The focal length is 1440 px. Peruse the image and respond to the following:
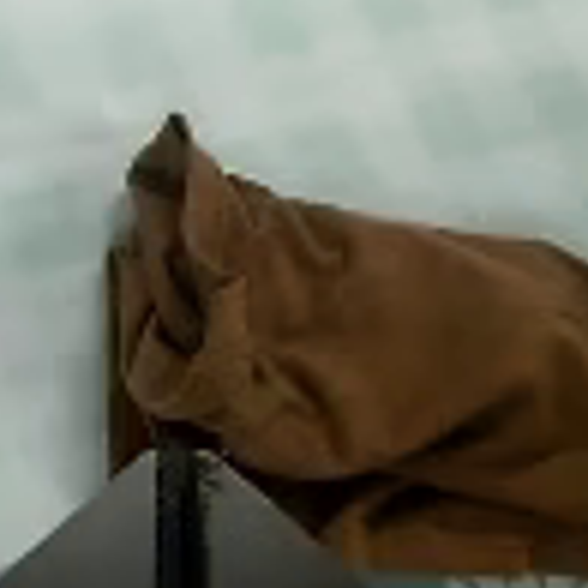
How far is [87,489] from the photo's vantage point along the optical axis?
59.4 cm

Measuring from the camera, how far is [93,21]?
684mm

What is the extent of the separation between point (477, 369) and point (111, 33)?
234 millimetres

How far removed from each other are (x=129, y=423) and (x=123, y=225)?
0.316 ft

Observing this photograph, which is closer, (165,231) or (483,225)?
(165,231)

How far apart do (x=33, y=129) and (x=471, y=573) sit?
0.281 metres

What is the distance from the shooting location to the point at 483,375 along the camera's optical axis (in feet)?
2.173

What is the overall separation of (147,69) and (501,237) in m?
0.194

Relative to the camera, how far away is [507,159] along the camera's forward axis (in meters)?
0.758

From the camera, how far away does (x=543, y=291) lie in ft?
2.289

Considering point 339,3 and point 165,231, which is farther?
point 339,3

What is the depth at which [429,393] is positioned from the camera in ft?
2.143

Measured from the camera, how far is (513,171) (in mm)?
757

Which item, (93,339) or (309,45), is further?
(309,45)

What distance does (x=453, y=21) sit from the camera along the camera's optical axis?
0.780 meters

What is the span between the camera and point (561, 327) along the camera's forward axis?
0.680 metres

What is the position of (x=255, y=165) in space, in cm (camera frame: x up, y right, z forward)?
(6.2, -1.9, 69.1)

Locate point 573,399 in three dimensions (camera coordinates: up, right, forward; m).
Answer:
(-0.049, 0.129, 0.679)

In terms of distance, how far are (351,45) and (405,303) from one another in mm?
157

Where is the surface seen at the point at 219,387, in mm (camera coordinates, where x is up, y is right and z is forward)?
(-38, -31, 596)

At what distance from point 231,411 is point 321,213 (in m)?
0.118
